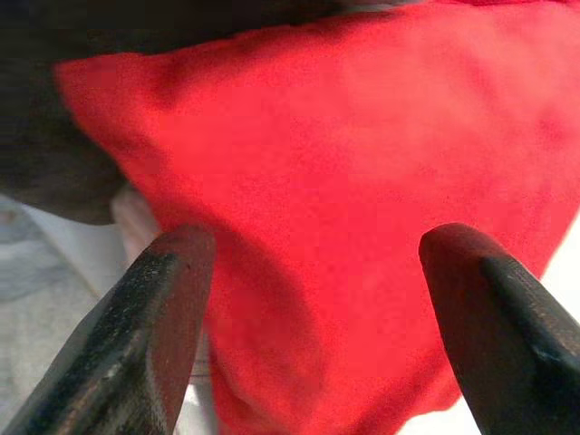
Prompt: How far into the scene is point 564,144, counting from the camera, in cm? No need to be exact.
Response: About 22 centimeters

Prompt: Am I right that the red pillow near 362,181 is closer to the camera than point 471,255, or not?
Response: No

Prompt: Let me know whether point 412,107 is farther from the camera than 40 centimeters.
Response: No

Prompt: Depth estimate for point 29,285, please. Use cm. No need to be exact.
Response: About 47 centimeters

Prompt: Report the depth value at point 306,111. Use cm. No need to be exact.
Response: About 14 centimeters

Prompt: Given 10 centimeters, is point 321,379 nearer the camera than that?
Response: No

